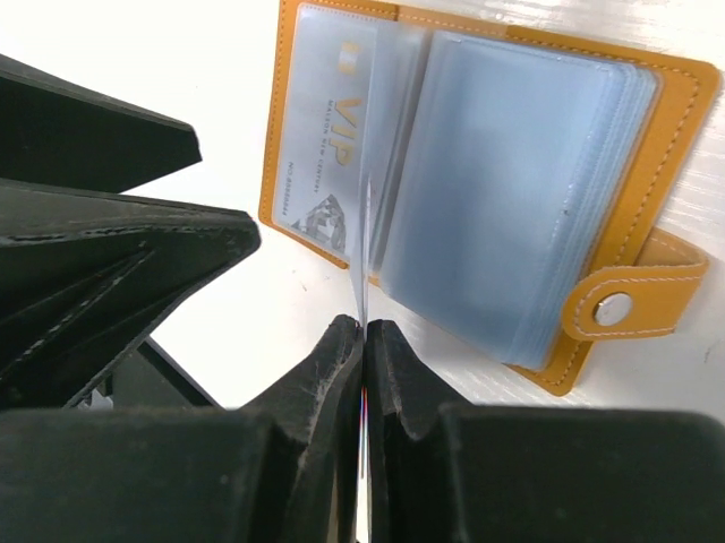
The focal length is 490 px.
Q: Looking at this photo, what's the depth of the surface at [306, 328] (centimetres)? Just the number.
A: 24.6
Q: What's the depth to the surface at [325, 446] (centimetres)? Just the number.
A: 6.9
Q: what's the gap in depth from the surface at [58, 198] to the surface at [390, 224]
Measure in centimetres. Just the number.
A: 7.3
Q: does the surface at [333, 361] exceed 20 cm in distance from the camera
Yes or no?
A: no
